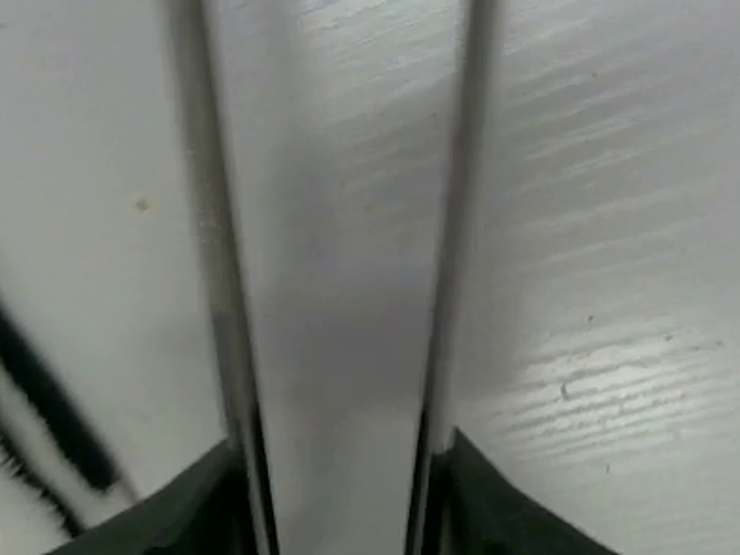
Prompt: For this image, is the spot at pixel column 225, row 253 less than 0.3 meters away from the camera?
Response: yes

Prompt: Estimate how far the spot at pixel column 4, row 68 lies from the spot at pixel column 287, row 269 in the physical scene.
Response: 0.068 meters

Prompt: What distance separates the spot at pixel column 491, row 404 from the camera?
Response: 0.161 meters

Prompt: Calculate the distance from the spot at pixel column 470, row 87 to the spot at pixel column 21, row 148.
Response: 0.090 meters

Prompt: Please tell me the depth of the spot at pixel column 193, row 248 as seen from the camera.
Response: 0.155 meters

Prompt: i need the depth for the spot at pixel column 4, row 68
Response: 0.150 meters

